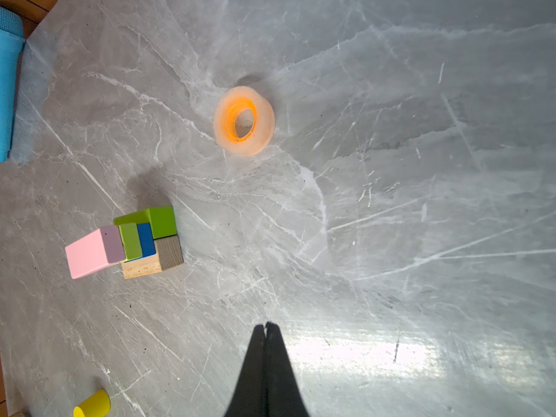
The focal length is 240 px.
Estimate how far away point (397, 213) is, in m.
0.165
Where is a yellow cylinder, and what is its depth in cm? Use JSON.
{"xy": [95, 406], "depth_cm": 31.6}
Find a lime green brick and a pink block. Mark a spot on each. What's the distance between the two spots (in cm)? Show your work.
Lime green brick: at (129, 228), depth ≈ 21.3 cm
Pink block: at (95, 252), depth ≈ 19.6 cm
Gap across the image ≈ 2.5 cm
Depth gap = 21.3 - 19.6 = 1.7 cm
Distance = √(gap across the image² + depth gap²) = √(2.5² + 1.7²) = 3.0 cm
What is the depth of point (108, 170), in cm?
31.0
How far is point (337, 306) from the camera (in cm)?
18.5
